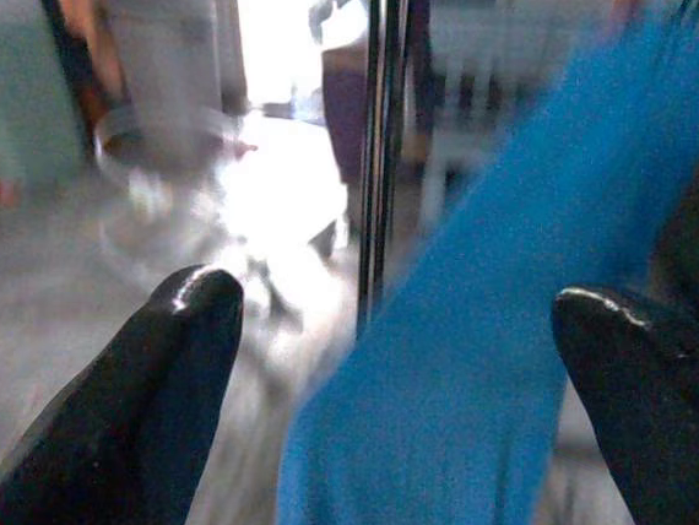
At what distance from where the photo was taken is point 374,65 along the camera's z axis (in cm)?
77.8

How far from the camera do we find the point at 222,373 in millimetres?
94

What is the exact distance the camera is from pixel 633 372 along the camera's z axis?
74mm

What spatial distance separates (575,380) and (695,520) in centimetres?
3.2

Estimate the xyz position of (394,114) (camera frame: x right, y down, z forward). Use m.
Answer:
(0.071, -0.231, 0.788)

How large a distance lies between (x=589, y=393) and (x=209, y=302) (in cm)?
6.9

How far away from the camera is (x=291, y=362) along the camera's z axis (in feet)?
3.520

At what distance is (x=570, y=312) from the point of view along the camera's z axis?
0.094m

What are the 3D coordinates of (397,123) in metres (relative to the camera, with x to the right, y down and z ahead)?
(0.077, -0.218, 0.790)

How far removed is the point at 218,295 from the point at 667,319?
7.4 cm

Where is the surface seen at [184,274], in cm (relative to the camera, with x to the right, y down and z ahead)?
(-3.0, 0.2, 9.2)

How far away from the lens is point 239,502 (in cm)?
83.4

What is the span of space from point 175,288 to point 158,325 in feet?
0.038

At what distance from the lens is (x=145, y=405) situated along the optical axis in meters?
0.063

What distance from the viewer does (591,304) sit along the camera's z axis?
0.088 m

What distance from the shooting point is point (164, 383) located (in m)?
0.067
